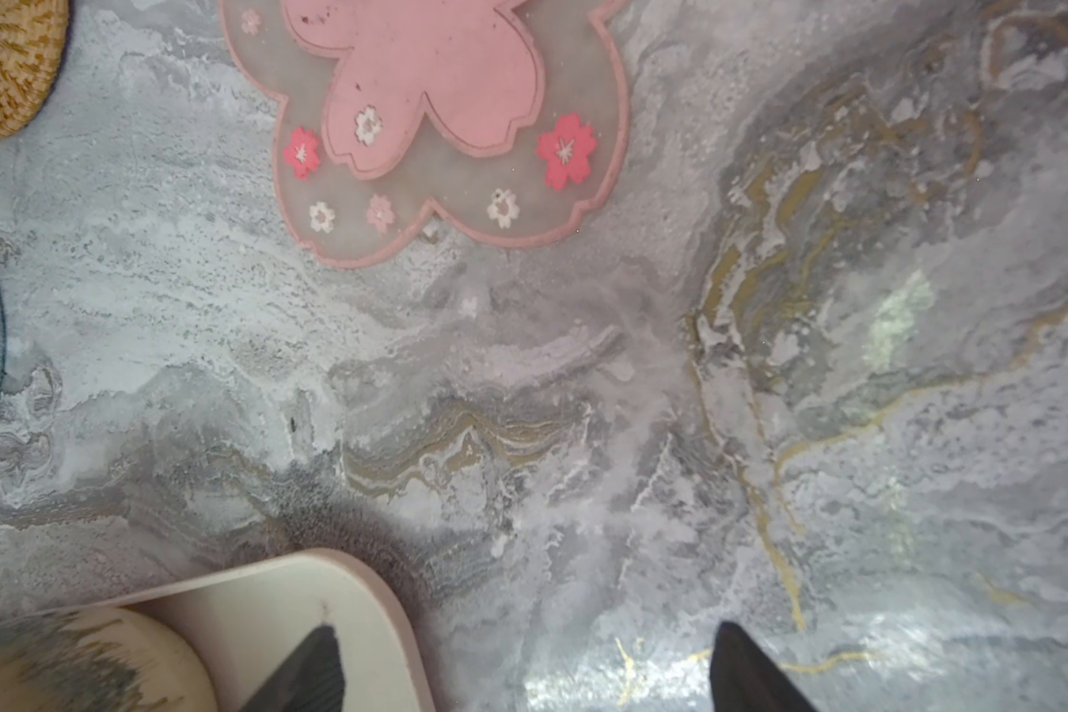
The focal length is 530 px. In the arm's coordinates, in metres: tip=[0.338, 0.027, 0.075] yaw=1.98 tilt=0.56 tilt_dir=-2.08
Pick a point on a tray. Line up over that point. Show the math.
Tray: at (383, 629)
Spot straight below the gripper: (593, 531)
Error right in the image ≈ -0.070 m
Error up in the image ≈ -0.037 m
Image right, in the arm's axes = (cos(yaw), sin(yaw)) = (cos(1.98), sin(1.98)) = (-0.398, 0.917)
Image up, in the arm's axes = (-sin(yaw), cos(yaw)) = (-0.917, -0.398)
Move = error right × image right + error up × image up = -0.070 × (-0.398, 0.917) + (-0.037) × (-0.917, -0.398) = (0.062, -0.049) m
Goal = tip + move = (0.338, 0.027) + (0.062, -0.049) = (0.400, -0.022) m
Distance to move = √(0.062² + (-0.049)²) = 0.079 m
Lined up to begin with (within 0.02 m)? 0.079 ≥ 0.02, so no
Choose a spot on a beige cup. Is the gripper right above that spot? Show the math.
Beige cup: at (3, 694)
Spot straight below the gripper: (593, 531)
Error right in the image ≈ -0.155 m
Error up in the image ≈ -0.042 m
Image right, in the arm's axes = (cos(yaw), sin(yaw)) = (cos(1.98), sin(1.98)) = (-0.398, 0.917)
Image up, in the arm's axes = (-sin(yaw), cos(yaw)) = (-0.917, -0.398)
Move = error right × image right + error up × image up = -0.155 × (-0.398, 0.917) + (-0.042) × (-0.917, -0.398) = (0.100, -0.125) m
Goal = tip + move = (0.338, 0.027) + (0.100, -0.125) = (0.438, -0.098) m
Distance to move = √(0.100² + (-0.125)²) = 0.160 m
Lined up (within 0.02 m)? 0.160 ≥ 0.02, so no
